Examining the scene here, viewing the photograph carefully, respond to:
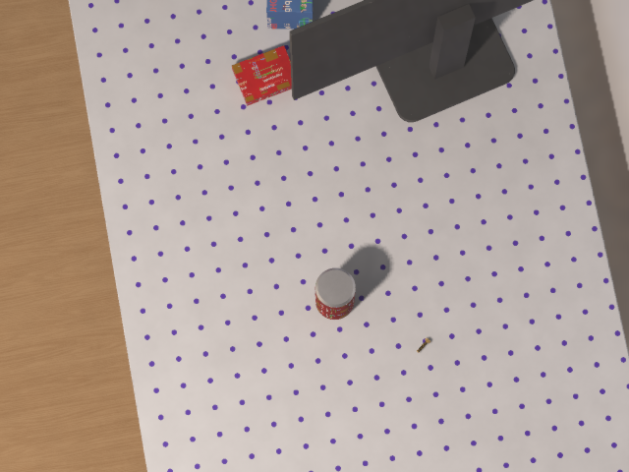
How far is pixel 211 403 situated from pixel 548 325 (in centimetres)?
58.3

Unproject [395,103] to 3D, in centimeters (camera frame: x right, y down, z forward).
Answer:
(14.0, -22.8, 357.2)

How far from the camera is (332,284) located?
338.9 centimetres

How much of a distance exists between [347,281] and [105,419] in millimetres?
880

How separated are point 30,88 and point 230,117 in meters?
0.787

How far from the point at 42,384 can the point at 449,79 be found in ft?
3.559

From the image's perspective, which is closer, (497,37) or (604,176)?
(497,37)

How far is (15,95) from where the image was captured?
4.224 m

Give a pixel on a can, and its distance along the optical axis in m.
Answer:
(335, 293), 3.386 m

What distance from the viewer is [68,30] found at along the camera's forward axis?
4.254m

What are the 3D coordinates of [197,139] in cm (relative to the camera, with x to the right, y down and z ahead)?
(-20.2, -16.7, 356.9)

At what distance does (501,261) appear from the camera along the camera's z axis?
3.522m

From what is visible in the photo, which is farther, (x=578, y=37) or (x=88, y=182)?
(x=88, y=182)

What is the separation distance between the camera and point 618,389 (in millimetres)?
3474

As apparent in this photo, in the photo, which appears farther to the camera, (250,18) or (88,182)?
(88,182)

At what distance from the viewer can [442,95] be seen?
357.5cm

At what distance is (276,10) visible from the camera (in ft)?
11.549

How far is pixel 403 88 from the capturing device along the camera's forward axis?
11.739 ft
